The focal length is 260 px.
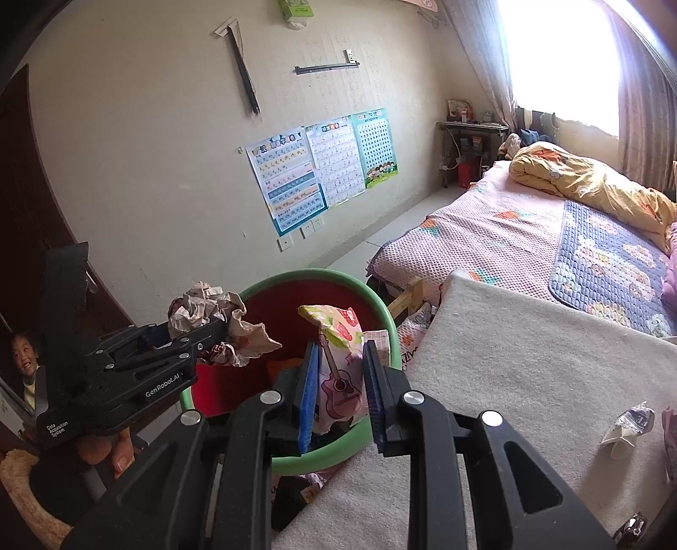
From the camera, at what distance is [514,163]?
1196mm

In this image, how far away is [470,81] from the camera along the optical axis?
176.0 centimetres

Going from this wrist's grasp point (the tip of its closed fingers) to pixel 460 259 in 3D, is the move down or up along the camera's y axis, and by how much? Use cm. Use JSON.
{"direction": "up", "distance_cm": 12.3}

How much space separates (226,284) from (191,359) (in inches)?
53.14

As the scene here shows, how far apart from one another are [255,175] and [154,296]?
0.828 metres

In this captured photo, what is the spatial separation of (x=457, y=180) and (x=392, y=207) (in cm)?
99.3

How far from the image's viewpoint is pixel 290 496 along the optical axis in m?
0.438

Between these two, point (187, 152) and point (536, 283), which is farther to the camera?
point (187, 152)

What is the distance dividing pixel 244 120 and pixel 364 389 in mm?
1384

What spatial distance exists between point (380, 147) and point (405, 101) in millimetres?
550

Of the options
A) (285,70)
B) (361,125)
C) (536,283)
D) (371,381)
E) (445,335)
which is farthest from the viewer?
(361,125)

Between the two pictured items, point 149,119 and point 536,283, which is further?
point 149,119

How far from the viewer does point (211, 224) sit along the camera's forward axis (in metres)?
1.186

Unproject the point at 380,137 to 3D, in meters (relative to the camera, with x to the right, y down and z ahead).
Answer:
(0.314, -1.099, 1.694)

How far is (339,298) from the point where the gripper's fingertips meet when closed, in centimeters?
17.4

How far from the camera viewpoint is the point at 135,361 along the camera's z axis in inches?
4.56

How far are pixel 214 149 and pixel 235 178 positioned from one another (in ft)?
0.639

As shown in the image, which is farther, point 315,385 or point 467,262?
point 467,262

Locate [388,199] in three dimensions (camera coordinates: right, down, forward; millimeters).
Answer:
(404, -689, 2004)

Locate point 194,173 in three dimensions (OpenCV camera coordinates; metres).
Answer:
(-0.689, -0.531, 1.020)

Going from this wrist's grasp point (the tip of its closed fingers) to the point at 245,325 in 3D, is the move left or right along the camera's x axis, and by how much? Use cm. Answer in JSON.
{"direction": "left", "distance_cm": 7.5}

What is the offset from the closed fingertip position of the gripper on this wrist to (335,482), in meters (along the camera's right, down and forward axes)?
(-0.004, 0.136, 0.050)

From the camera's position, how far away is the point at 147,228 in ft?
3.153

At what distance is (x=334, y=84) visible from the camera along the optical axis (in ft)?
4.190

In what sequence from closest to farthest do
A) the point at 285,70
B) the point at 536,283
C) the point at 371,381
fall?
the point at 371,381
the point at 536,283
the point at 285,70

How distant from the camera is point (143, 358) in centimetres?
12.0

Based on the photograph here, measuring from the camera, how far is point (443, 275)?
783 mm
